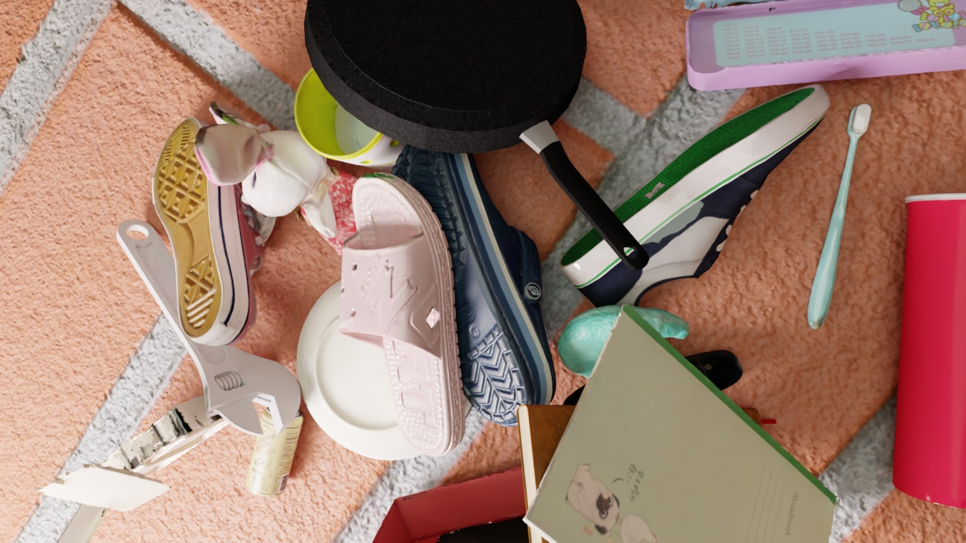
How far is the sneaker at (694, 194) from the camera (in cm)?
54.8
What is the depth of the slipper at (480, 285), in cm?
58.6
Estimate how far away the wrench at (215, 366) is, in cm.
66.7
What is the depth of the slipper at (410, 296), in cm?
55.4
